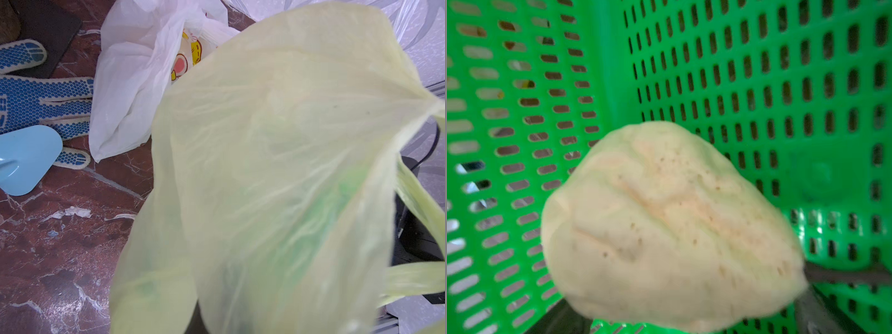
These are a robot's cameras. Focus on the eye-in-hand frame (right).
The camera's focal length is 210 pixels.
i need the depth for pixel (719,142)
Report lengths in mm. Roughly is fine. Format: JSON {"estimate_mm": 94}
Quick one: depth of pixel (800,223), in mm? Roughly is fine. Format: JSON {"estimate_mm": 81}
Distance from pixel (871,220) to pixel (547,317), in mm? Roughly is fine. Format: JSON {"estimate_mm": 114}
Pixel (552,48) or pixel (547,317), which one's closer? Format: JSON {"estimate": "pixel (547,317)"}
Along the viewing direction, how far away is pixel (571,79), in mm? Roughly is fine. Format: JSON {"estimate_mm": 118}
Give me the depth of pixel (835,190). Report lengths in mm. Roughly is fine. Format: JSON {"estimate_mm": 71}
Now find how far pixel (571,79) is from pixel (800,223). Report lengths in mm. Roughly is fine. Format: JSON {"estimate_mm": 127}
